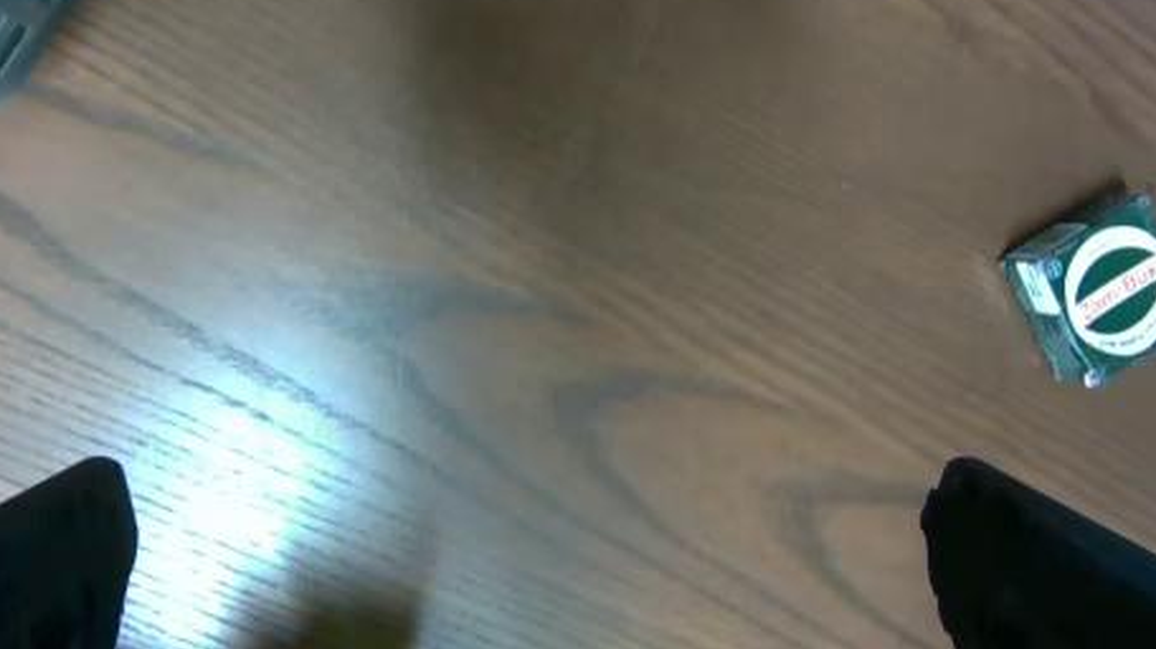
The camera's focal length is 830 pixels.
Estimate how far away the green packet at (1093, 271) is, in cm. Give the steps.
True size ≈ 6.7 cm
Edges: (1069, 221), (1136, 360)
Apparent size = √((1136 − 1069)² + (360 − 221)²) = 154 px
Depth = focal length × true size / apparent size = 830 × 6.7 / 154 = 36.1 cm
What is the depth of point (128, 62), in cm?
31.3
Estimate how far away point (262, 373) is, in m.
0.32
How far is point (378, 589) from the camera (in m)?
0.33
